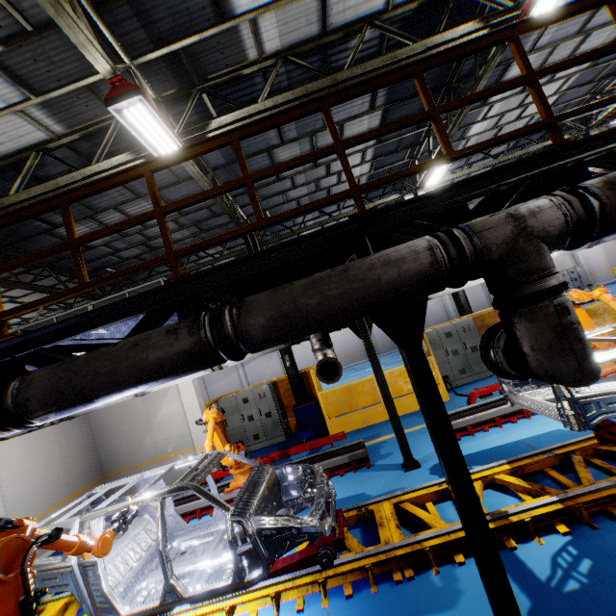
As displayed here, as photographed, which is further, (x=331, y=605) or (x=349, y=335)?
(x=349, y=335)

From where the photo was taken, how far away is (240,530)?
160 inches

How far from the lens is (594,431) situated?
5.14m

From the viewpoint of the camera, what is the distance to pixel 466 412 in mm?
7676

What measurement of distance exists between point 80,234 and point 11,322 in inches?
415

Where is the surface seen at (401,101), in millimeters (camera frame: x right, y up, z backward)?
(2806, 6174, -9211)

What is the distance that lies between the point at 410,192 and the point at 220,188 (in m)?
12.5

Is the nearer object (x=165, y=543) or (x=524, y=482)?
(x=165, y=543)

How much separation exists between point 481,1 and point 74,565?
39.3 ft

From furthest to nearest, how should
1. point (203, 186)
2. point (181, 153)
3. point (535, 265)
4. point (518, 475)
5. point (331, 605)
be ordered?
point (203, 186) > point (518, 475) > point (331, 605) > point (181, 153) > point (535, 265)

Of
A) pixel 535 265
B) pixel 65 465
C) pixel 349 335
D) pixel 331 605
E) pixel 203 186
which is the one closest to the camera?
pixel 535 265

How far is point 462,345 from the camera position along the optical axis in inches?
444

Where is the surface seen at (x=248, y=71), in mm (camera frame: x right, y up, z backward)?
(-1260, 5029, -6555)

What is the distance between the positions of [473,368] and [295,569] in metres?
9.36

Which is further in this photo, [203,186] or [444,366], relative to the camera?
[444,366]

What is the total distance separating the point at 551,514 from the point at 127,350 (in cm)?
541

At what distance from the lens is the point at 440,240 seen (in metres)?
2.49

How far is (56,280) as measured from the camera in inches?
530

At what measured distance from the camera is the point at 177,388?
10.4m

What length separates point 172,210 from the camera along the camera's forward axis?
10.6ft

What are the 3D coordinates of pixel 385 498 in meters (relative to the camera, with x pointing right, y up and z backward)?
(1.32, -3.24, -5.25)

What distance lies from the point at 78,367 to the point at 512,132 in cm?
453

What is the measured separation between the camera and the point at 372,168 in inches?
501
